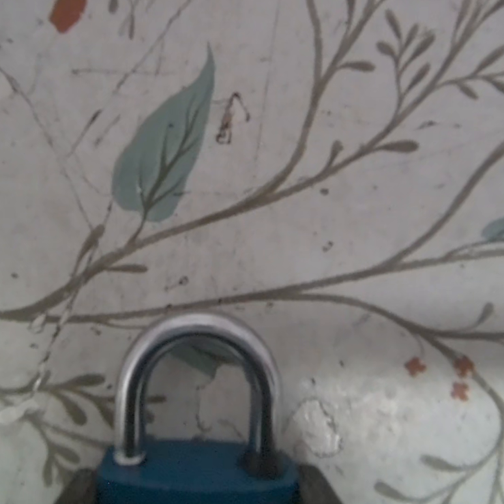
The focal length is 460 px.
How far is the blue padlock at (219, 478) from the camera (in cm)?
8.3
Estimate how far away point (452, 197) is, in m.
0.089
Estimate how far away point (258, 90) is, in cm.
8.7
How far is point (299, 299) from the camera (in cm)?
9.2
